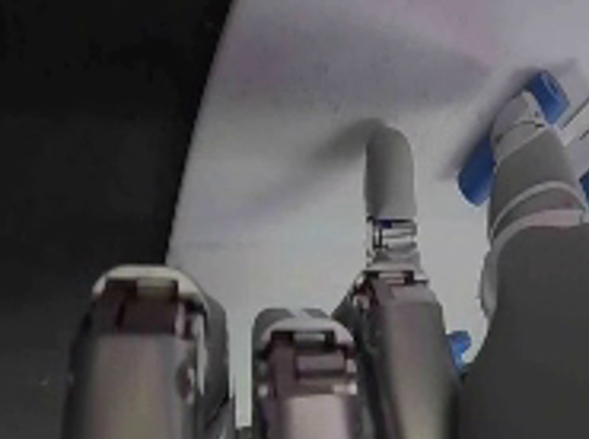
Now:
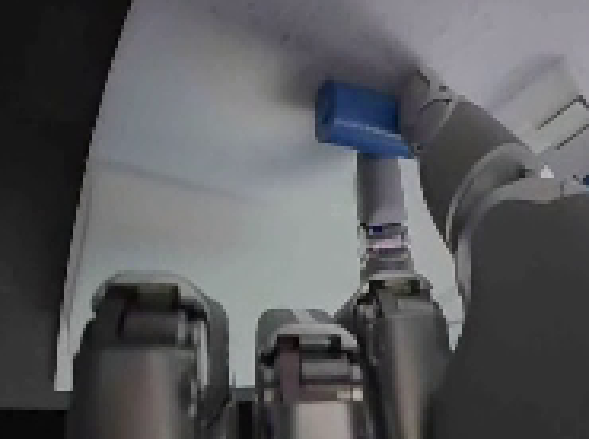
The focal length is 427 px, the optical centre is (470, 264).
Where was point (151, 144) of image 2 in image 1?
[226, 222]
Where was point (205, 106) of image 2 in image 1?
[272, 179]
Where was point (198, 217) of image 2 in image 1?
[272, 272]
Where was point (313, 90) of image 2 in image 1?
[365, 143]
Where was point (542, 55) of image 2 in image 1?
[559, 63]
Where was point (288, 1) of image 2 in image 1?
[337, 78]
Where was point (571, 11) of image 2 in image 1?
[579, 19]
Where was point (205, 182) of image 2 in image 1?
[276, 242]
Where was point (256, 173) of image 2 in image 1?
[320, 223]
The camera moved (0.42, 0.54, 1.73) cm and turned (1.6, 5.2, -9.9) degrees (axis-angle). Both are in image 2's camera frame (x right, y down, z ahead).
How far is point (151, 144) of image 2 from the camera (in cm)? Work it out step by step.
Match in image 1: (226, 222)
Lens distortion: too large to triangulate
Depth: about 9.9 cm
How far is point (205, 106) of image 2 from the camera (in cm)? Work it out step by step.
Match in image 1: (272, 179)
Lens distortion: too large to triangulate
Depth: about 9.8 cm
